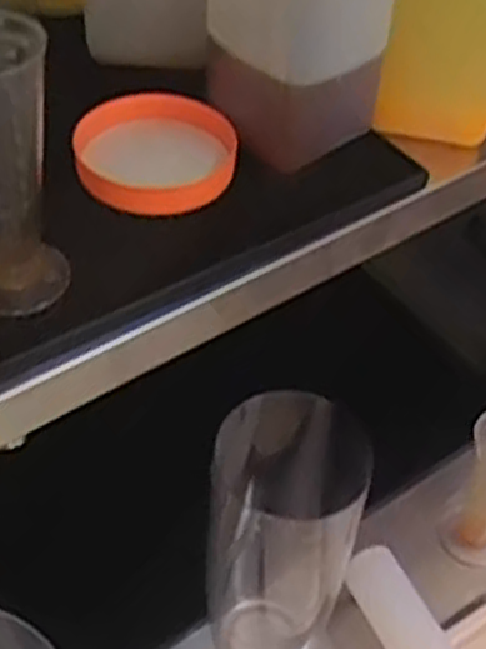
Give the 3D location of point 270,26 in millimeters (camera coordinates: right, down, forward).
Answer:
(13, -145, 468)

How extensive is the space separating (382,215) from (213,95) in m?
0.114

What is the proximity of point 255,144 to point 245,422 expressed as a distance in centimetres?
14.9

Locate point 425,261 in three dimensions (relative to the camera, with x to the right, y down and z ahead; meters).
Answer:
(0.156, -0.053, 0.820)

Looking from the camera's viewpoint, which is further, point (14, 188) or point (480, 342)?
point (480, 342)

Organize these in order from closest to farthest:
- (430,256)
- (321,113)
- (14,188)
(14,188), (321,113), (430,256)

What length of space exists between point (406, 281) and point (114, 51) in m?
0.377

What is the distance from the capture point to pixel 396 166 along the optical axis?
538 mm

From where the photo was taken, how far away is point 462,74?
539 millimetres

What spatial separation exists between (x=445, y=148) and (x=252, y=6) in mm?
163

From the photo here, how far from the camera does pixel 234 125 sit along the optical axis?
519mm

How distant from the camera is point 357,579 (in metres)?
0.649

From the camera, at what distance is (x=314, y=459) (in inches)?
20.90

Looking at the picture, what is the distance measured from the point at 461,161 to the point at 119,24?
219mm

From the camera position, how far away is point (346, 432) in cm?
53.0

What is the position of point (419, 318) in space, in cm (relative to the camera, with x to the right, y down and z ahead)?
(16.1, -0.6, 87.9)

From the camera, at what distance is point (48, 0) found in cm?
59.5

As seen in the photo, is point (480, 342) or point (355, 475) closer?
point (355, 475)

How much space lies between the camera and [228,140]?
52.0 cm

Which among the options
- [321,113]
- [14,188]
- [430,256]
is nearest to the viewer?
[14,188]

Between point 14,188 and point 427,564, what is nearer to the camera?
point 14,188

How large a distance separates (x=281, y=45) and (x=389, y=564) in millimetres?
357

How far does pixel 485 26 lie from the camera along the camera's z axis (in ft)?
1.688
